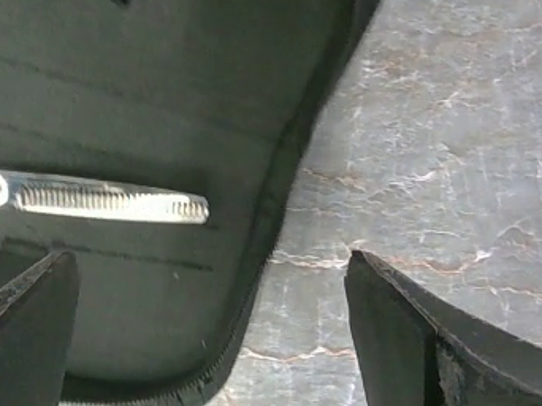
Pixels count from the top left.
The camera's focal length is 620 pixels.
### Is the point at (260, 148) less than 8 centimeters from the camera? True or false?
False

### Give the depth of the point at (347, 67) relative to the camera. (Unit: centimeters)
20.7 centimeters

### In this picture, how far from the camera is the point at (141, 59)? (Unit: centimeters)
19.8 centimeters

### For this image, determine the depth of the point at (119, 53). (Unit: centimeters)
19.6 centimeters

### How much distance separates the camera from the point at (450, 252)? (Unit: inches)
9.1 inches

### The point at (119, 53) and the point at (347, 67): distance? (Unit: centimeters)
7.5 centimeters

